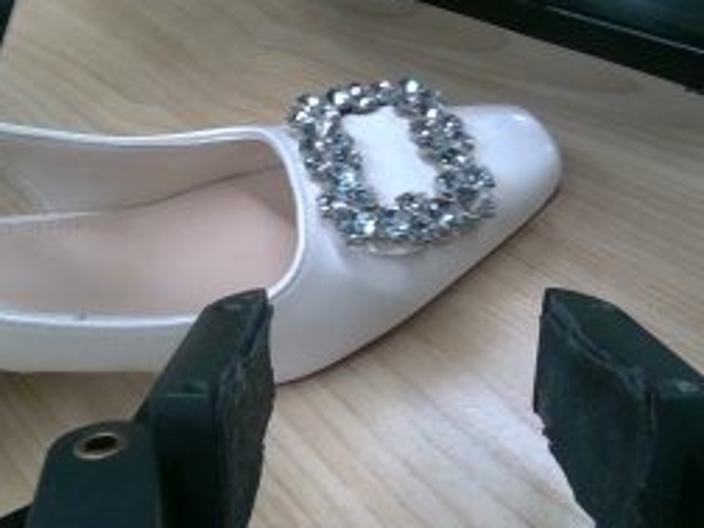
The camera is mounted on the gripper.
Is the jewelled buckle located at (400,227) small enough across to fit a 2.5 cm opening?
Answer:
No.
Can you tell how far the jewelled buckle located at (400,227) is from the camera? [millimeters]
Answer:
Roughly 139 mm.
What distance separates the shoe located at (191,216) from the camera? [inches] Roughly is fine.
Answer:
Roughly 8 in.
